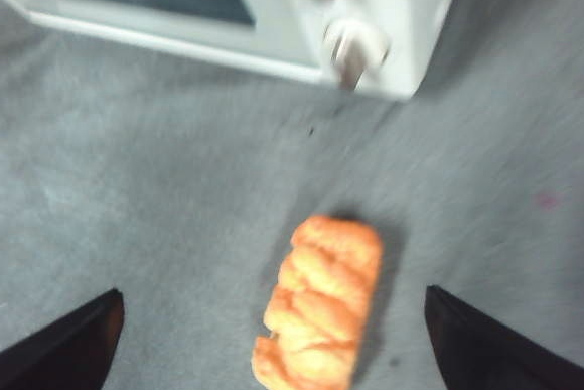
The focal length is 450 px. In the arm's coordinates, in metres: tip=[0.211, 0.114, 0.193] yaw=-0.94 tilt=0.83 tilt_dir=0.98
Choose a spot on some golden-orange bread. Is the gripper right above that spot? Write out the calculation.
Golden-orange bread: at (316, 314)
Where the gripper would land: (375, 349)
Offset right in the image ≈ -0.025 m
Offset up in the image ≈ 0.015 m
Image right, in the arm's axes = (cos(yaw), sin(yaw)) = (cos(-0.94), sin(-0.94)) = (0.590, -0.808)
Image up, in the arm's axes = (-sin(yaw), cos(yaw)) = (0.808, 0.590)
Move = offset right × image right + offset up × image up = -0.025 × (0.590, -0.808) + 0.015 × (0.808, 0.590) = (-0.003, 0.029) m
New position = tip + move = (0.211, 0.114) + (-0.003, 0.029) = (0.208, 0.143) m
Length of the move = √((-0.003)² + 0.029²) = 0.029 m
Lined up (within 0.02 m)? 0.029 ≥ 0.02, so no
